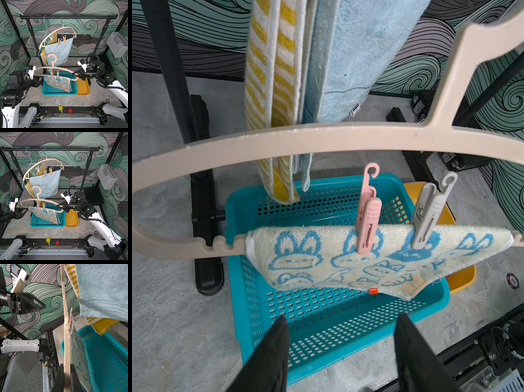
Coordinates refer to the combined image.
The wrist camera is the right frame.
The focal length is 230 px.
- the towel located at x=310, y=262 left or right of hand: Left
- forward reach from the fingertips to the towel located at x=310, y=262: 3.9 in
